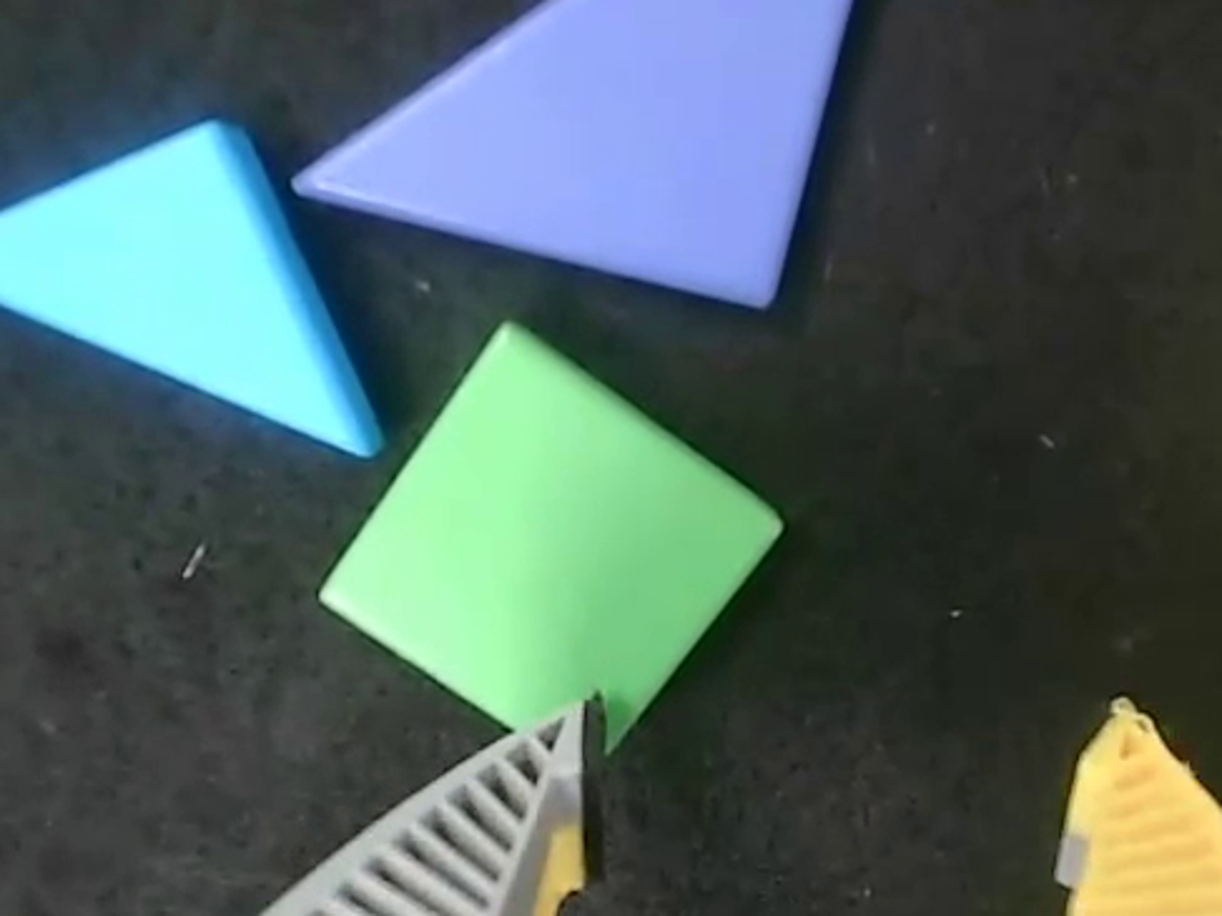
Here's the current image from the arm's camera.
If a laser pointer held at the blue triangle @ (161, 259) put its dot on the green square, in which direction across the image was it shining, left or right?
Right.
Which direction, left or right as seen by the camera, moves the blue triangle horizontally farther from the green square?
Left.
